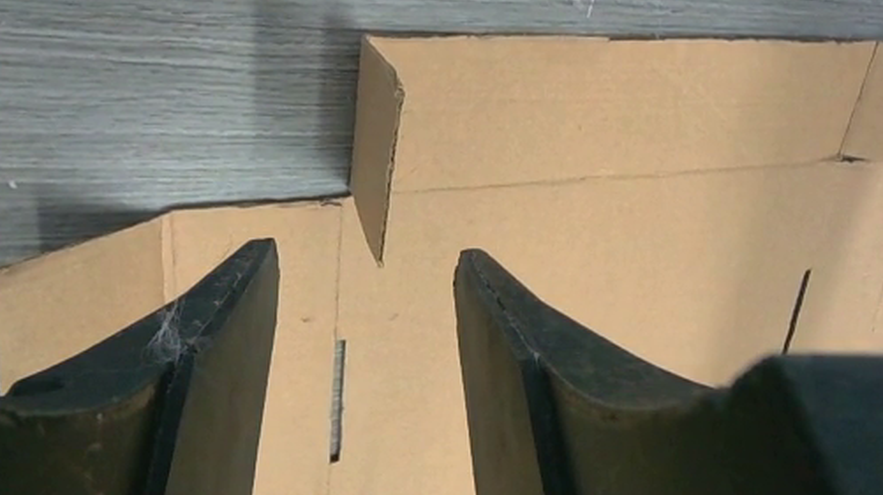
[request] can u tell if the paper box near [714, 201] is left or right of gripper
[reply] right
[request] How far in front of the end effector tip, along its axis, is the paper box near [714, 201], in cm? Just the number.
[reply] 11.0
